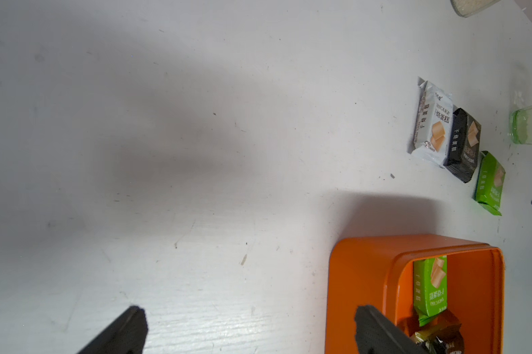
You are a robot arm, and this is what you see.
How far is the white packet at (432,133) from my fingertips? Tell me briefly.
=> From the fingertips, the distance to the white packet at (432,133) comes to 278 mm.
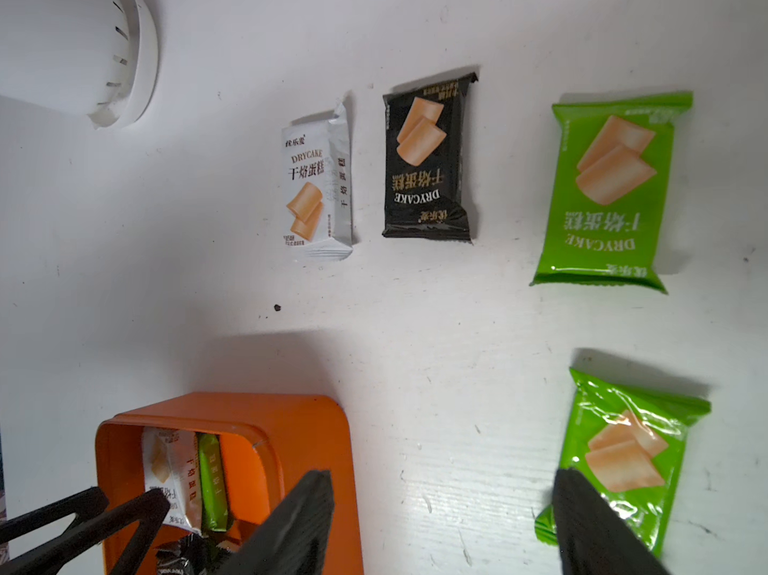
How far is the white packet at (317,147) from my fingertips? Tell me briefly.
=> From the fingertips, the distance to the white packet at (317,147) comes to 191 mm.
